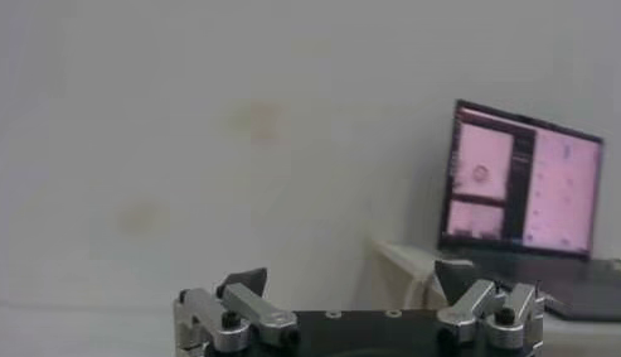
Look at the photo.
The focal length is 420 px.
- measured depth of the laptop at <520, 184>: 71.8 centimeters
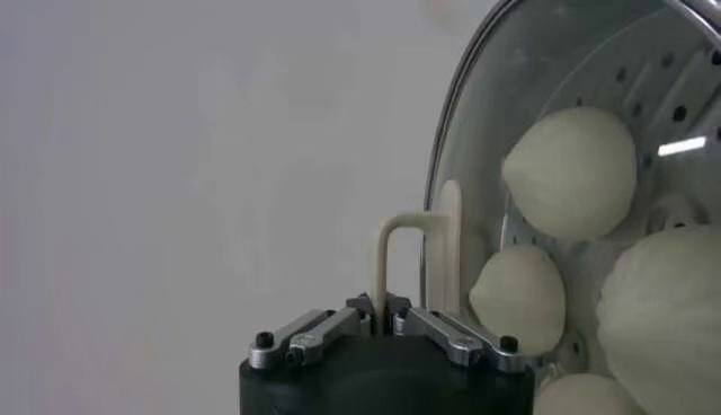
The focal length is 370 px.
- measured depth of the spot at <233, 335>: 48.1 centimeters
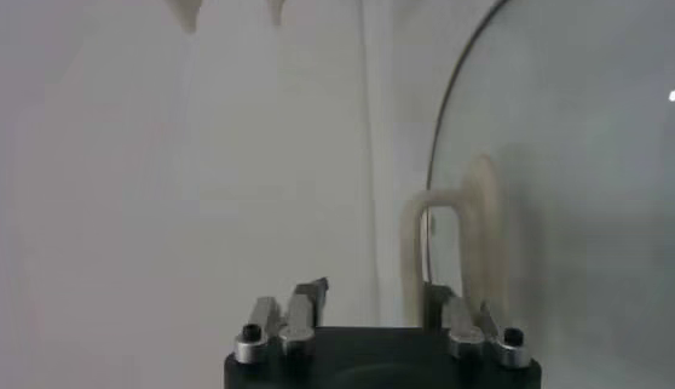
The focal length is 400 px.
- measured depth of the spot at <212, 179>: 54.0 centimeters
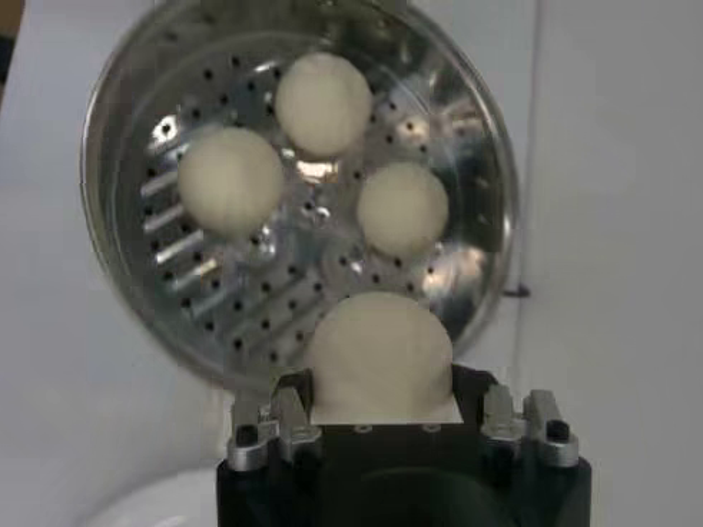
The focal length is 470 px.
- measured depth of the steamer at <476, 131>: 36.0 centimeters
